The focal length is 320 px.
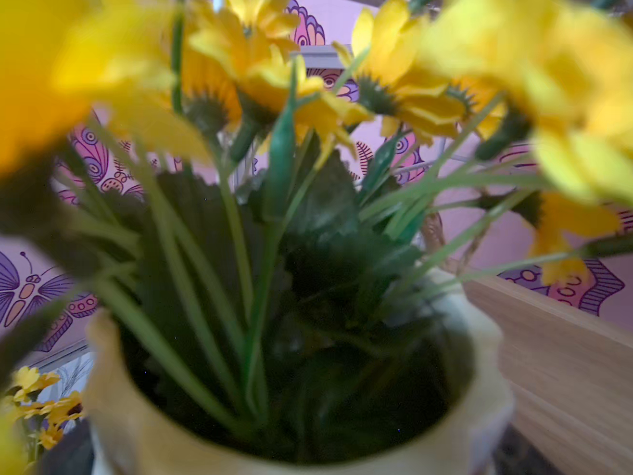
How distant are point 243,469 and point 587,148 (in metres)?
0.077

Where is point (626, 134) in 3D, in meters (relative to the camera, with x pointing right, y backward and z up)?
(0.053, -0.059, 0.017)

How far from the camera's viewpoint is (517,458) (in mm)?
69

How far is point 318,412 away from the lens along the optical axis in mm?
75

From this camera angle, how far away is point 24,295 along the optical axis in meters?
0.456

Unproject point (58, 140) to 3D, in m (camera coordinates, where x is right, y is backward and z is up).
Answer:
(-0.042, -0.049, 0.015)

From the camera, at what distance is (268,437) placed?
0.236ft

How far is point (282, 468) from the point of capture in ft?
0.183

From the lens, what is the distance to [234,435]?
7.1 centimetres

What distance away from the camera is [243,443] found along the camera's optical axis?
72 mm

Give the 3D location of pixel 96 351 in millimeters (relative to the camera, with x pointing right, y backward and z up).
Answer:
(-45, -63, -21)

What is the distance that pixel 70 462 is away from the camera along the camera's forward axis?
6.1cm

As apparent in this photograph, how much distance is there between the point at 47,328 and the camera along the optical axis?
0.188ft
